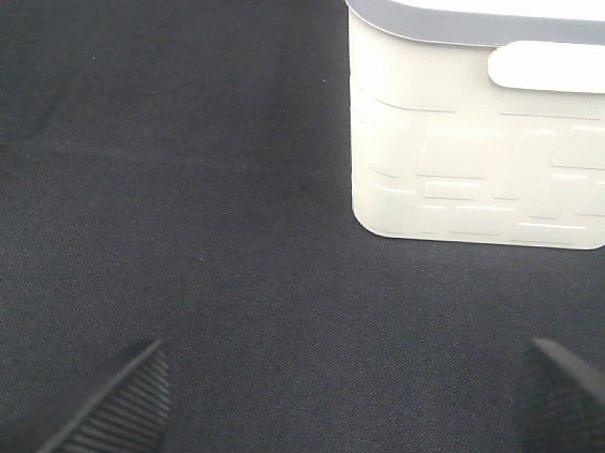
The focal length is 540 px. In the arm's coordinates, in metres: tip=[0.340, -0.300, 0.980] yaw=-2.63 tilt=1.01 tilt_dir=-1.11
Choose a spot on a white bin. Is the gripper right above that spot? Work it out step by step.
White bin: pixel (504, 161)
Spot straight below the gripper: below the image
Gap right in the image ≈ 0.116 m
Gap up in the image ≈ 0.194 m
Image right, in the arm's axes = (cos(yaw), sin(yaw)) = (cos(-2.63), sin(-2.63)) = (-0.872, -0.490)
Image up, in the arm's axes = (-sin(yaw), cos(yaw)) = (0.490, -0.872)
Move = gap right * image right + gap up * image up = 0.116 * (-0.872, -0.490) + 0.194 * (0.490, -0.872) = (-0.006, -0.226) m
Target = tip + move = (0.340, -0.300) + (-0.006, -0.226) = (0.334, -0.526) m
Distance to move = sqrt((-0.006)^2 + (-0.226)^2) = 0.226 m
Lined up (within 0.02 m)? 0.226 >= 0.02, so no
